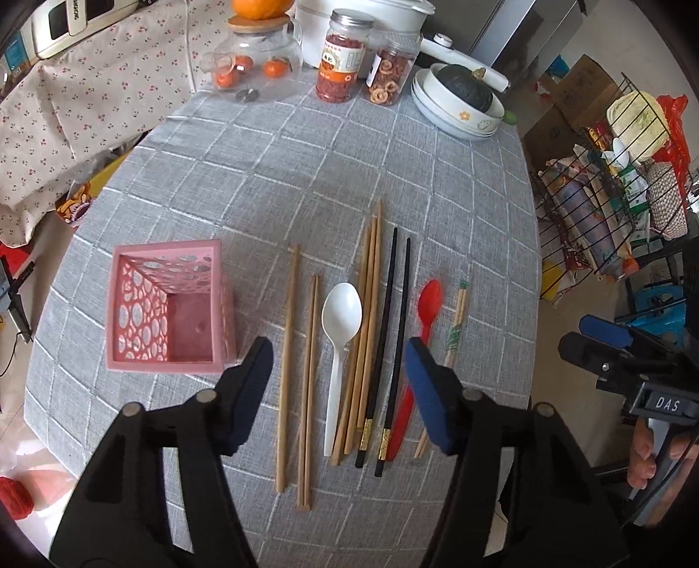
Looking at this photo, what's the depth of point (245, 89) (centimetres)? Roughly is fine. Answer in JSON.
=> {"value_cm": 32}
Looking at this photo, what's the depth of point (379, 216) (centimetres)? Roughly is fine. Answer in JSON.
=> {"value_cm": 29}
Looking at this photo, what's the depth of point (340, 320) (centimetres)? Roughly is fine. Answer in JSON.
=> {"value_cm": 24}
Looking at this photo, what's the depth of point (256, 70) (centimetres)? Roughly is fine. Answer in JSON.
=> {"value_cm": 31}
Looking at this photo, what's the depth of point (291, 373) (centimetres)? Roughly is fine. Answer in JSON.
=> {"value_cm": 22}
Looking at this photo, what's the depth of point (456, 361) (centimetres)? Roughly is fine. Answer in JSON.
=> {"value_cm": 26}
